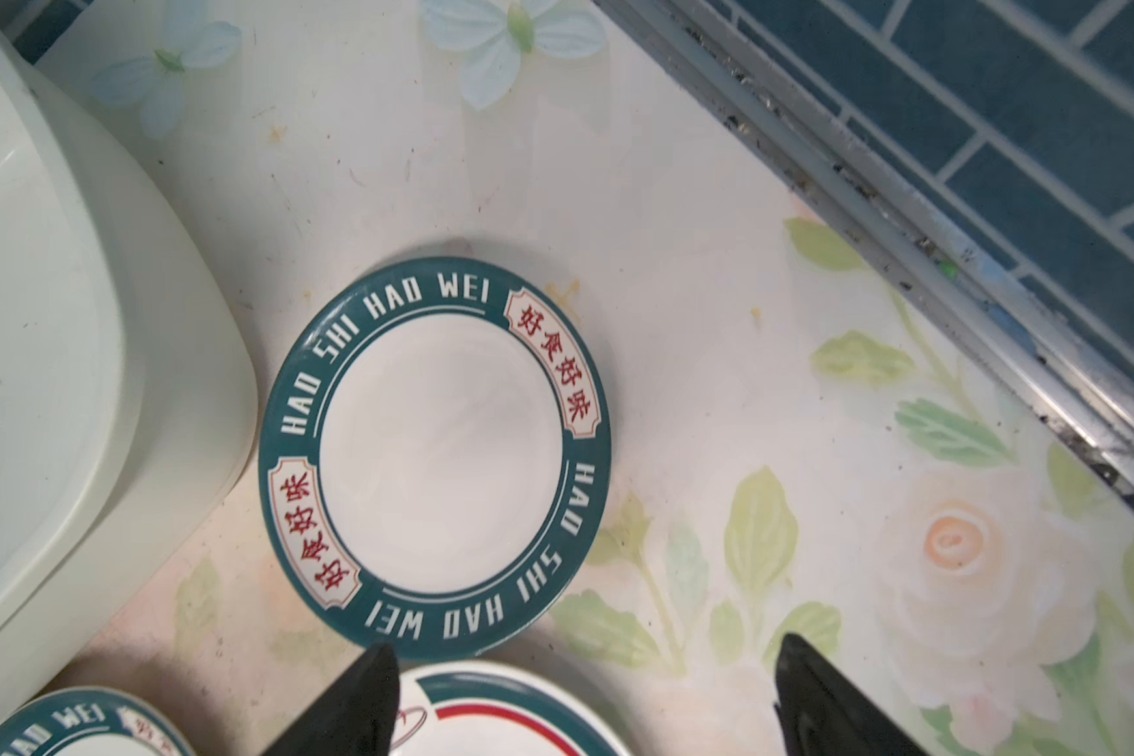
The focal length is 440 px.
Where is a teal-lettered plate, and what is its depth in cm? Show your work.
Position in the image: (436, 441)
Edges: (259, 459), (610, 459)
Apparent size = 610 - 259 = 351 px
Actual size ≈ 18.1 cm
Depth = focal length × actual size / apparent size = 440 × 18.1 / 351 = 22.7 cm
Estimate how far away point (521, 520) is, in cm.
22.1
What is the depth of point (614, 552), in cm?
21.6
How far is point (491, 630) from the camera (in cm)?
20.8
